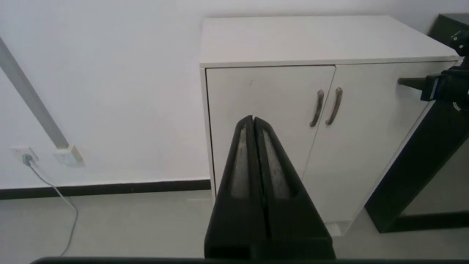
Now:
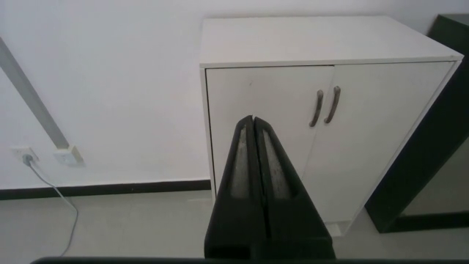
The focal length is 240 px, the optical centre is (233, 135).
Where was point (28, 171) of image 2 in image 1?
[28, 171]
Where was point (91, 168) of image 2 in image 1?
[90, 168]
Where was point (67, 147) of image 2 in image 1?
[66, 146]
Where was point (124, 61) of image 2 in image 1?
[124, 60]
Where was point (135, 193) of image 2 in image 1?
[134, 193]
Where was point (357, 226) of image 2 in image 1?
[357, 226]
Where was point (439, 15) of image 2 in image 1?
[440, 15]
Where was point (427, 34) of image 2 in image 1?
[428, 34]
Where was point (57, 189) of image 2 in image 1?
[57, 189]
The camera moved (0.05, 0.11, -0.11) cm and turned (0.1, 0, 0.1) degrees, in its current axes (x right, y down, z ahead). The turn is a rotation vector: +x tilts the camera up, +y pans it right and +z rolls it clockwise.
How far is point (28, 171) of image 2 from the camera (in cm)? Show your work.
Same point in image 1: (28, 171)
Lens distortion: small
Without the rotation = (28, 171) rotated by (-0.1, 0, -0.1) degrees = (28, 172)
Disparity in y = 172 - 171 = 1 px, too small to triangulate
Depth: about 91.0 cm
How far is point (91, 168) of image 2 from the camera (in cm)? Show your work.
Same point in image 1: (90, 168)
Lens distortion: small
Without the rotation = (90, 168) rotated by (-0.1, 0, -0.1) degrees = (90, 169)
Disparity in x = 90 - 91 = -1 px, too small to triangulate
Depth: about 91.9 cm
